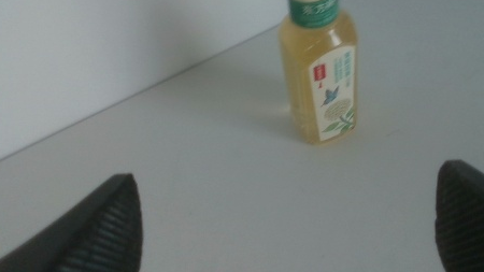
Hit the bottle at (x=316, y=28) sideways toward the nearest side edge of the frame. Which way is that, left or right?
Right.
In standard image coordinates, is the x value of the bottle at (x=316, y=28) less than half the image width?
No.
